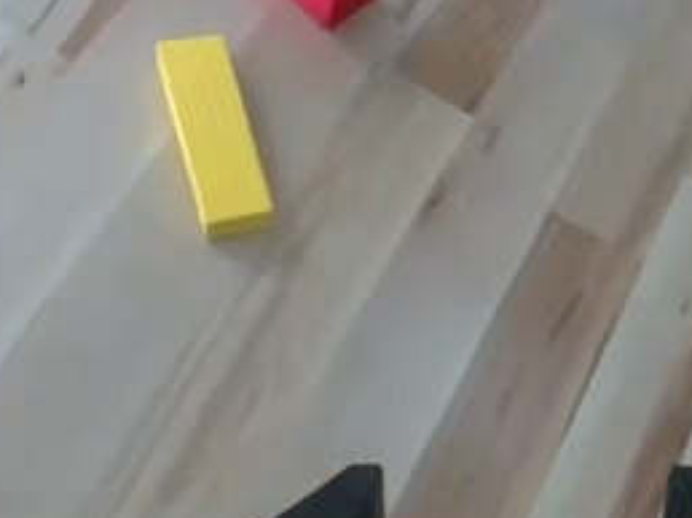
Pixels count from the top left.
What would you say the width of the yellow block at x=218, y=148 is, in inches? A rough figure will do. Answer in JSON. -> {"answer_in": 1}
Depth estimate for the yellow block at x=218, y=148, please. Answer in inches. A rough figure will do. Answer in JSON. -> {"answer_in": 12}
